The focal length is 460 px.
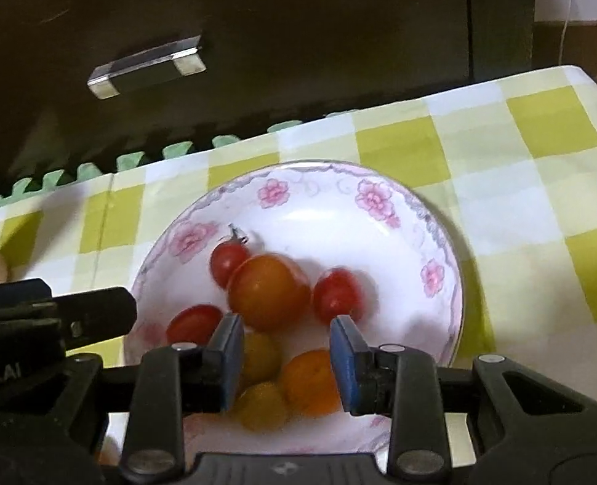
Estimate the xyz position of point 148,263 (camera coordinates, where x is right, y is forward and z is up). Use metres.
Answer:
(-0.090, 0.266, -0.013)

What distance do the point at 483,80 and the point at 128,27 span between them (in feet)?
0.844

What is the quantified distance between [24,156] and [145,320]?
0.822ft

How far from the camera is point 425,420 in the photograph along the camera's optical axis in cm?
7.0

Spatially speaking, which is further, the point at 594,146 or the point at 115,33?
the point at 115,33

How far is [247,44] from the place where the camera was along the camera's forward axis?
0.291m

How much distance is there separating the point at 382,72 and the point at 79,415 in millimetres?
298

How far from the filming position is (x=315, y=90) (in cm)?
32.2

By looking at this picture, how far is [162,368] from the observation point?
0.086 meters

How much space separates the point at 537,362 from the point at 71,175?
0.408 meters

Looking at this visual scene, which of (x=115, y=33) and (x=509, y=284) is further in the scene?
(x=115, y=33)

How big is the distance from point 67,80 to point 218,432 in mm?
280

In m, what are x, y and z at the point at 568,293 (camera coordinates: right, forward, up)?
(0.147, 0.217, -0.029)

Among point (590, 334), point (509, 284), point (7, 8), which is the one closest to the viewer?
point (590, 334)

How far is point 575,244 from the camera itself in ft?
0.753

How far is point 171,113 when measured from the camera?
13.41 inches

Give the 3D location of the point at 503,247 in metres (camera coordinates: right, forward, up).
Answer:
(0.117, 0.244, -0.004)

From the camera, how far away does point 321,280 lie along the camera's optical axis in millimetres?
236

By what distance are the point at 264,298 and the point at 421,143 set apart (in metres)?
0.154

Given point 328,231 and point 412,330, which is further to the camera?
point 328,231

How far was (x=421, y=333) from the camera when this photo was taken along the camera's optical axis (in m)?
0.217

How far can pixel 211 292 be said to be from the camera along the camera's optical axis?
272 mm

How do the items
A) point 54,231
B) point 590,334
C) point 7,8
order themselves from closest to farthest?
point 590,334 < point 7,8 < point 54,231
